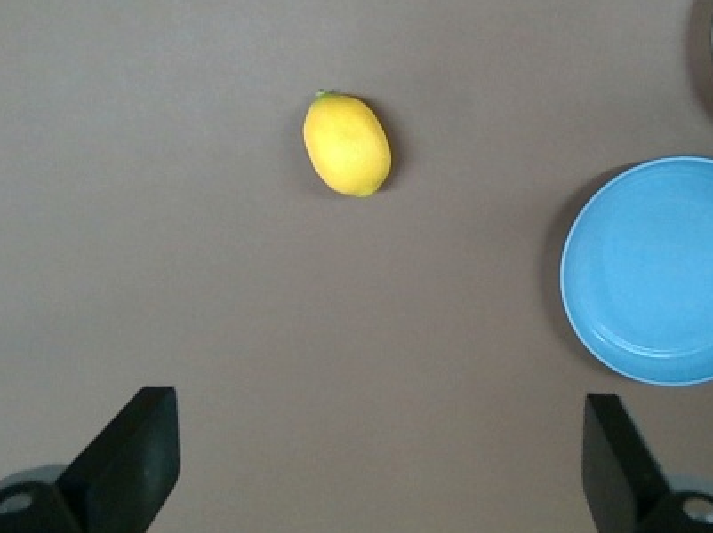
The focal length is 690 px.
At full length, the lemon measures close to 0.09 meters.
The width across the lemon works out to 0.06 meters.
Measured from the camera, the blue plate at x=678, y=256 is 0.59 meters away.
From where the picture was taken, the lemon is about 0.54 meters away.
